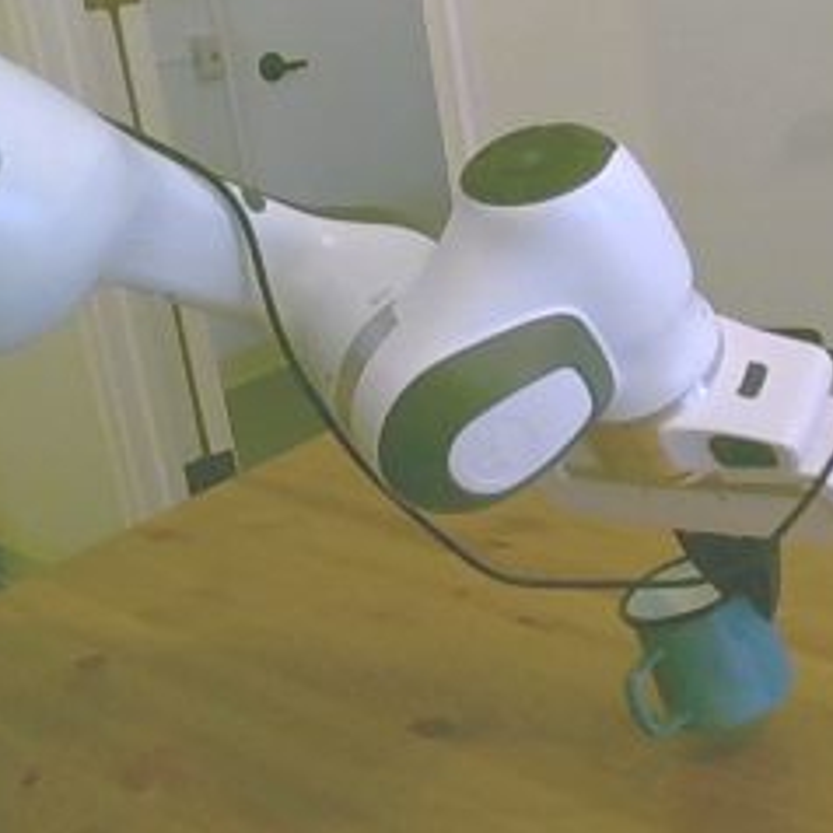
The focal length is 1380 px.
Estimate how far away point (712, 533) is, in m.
0.748
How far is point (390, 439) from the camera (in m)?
0.581
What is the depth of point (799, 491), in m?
0.679
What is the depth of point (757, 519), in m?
0.708
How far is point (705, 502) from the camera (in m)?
0.715
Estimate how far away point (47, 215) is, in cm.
46.0
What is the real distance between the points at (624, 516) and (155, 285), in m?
0.290
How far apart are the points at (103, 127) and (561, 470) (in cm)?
34.4
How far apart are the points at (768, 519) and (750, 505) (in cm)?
1.2
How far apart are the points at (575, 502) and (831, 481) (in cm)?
16.9
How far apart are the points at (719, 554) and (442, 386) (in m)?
0.257
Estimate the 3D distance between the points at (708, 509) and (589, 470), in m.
0.068
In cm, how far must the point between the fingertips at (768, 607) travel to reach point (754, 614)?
1.3
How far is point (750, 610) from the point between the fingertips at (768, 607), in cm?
1.6
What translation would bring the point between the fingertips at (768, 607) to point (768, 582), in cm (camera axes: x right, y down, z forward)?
-0.6, -2.2, -3.5
